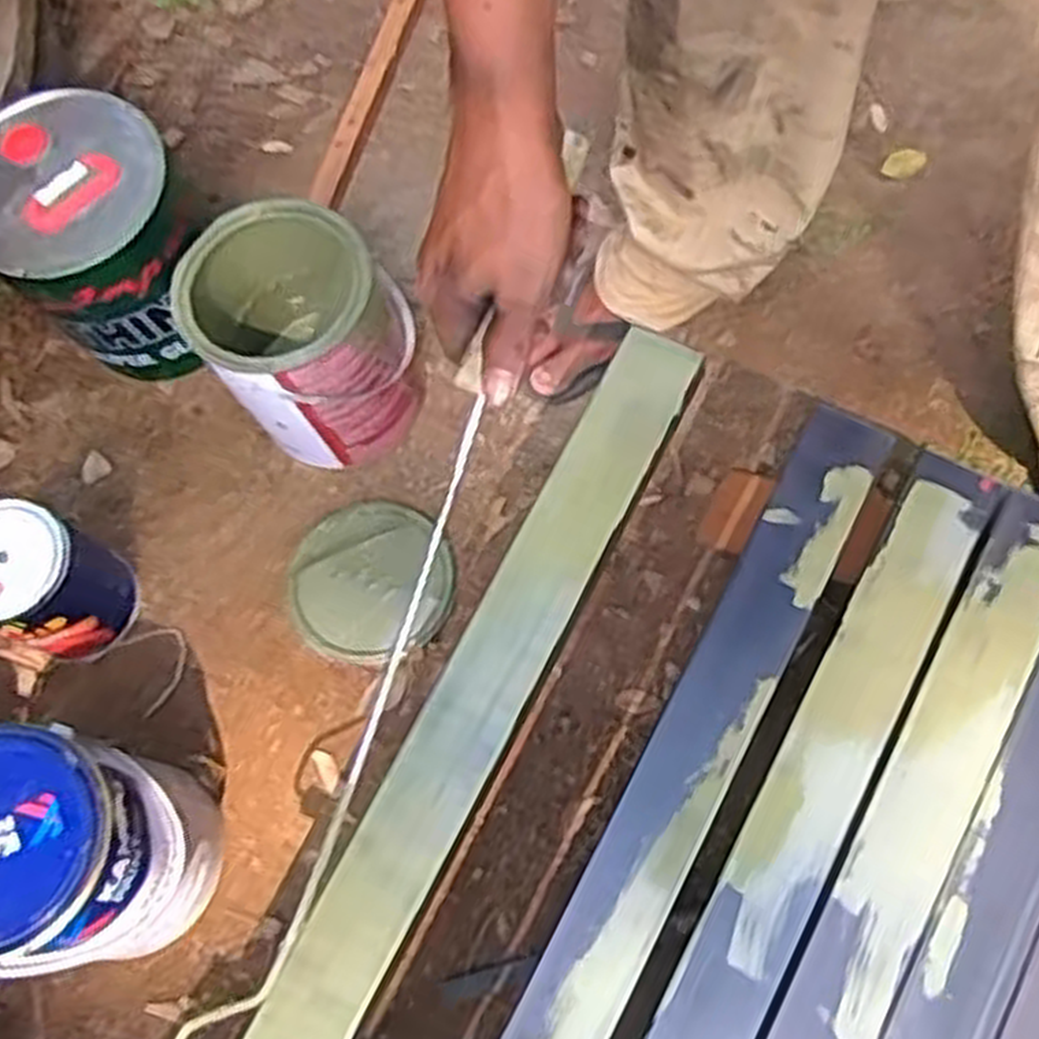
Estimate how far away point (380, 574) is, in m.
0.977
